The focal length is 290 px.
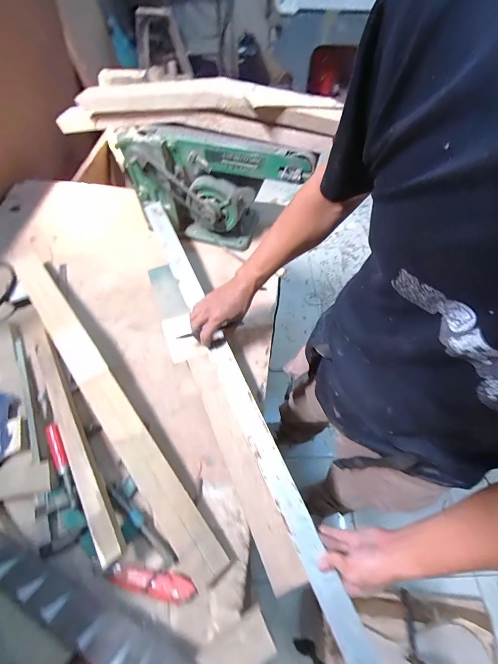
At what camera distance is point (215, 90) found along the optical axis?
538 mm

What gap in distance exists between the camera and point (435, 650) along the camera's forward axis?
81.0 cm

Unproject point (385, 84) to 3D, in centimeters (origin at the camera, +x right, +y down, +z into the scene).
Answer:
(10.0, -18.1, 21.2)

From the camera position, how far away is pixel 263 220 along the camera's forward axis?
86.7 centimetres

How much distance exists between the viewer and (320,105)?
0.540 m

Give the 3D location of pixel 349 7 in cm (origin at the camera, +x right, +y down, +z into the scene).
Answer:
(62.8, -203.6, 182.6)

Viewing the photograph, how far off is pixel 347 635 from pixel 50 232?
3.483 feet

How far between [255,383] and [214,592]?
348 mm

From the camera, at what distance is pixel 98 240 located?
0.809m

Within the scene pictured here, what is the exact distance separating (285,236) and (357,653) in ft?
2.051

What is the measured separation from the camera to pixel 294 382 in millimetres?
600

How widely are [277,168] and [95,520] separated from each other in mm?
713

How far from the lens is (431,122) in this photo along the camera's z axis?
0.184 metres

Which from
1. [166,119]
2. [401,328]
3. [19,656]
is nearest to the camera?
[401,328]

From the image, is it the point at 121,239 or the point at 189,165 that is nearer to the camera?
the point at 189,165

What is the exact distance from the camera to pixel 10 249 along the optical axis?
766 millimetres

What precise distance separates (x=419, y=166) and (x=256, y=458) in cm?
47.8

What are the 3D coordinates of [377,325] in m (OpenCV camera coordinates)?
(0.147, -0.007, 0.331)

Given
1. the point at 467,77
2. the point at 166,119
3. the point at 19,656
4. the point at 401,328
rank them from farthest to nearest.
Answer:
the point at 166,119
the point at 19,656
the point at 401,328
the point at 467,77

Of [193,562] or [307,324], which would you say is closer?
[193,562]

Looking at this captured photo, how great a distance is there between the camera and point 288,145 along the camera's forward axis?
582mm

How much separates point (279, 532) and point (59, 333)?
580 millimetres

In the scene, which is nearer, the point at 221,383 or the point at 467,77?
the point at 467,77
